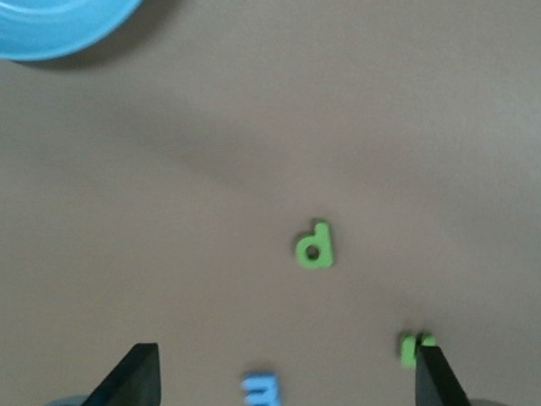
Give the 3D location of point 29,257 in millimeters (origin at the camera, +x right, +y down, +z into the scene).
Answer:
(-175, 40, 359)

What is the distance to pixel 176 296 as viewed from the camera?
353mm

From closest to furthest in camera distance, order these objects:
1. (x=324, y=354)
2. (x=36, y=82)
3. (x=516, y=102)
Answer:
(x=516, y=102) → (x=36, y=82) → (x=324, y=354)

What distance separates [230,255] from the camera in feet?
1.110

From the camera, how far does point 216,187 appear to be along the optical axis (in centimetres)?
32.5

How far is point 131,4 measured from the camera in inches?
10.66

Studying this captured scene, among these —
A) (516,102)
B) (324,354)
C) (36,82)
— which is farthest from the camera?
(324,354)

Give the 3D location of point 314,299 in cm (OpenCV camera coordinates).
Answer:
(3.3, 7.0, 34.0)

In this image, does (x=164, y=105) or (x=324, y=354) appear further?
(x=324, y=354)

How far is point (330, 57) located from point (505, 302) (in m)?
0.211

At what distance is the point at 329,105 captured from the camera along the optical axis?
29.9cm

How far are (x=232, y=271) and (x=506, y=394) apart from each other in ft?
0.751

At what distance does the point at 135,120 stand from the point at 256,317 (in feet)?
0.535

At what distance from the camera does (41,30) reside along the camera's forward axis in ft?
0.977

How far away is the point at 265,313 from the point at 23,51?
231 millimetres

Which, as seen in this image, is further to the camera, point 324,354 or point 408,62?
point 324,354

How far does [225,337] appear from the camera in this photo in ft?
1.175

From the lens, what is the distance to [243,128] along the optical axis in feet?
1.021

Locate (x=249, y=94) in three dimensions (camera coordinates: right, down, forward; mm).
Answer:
(-13, -70, 304)

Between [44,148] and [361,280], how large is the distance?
238mm

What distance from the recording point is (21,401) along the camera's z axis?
0.398 meters

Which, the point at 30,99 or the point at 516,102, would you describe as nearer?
the point at 516,102

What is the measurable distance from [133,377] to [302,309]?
0.720 feet
